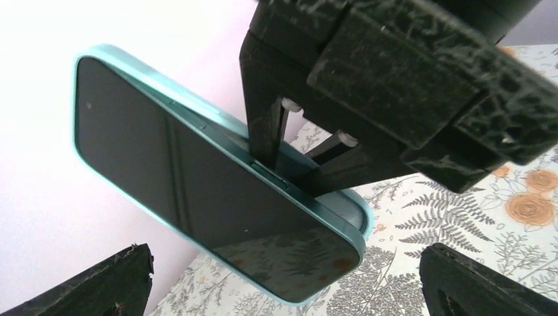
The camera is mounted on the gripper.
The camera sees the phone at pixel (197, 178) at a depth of 0.126 m.
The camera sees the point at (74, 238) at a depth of 0.378 m.
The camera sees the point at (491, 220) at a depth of 0.319 m.
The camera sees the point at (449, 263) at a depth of 0.077 m.
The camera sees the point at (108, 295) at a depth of 0.073 m.
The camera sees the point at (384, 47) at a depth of 0.046 m.
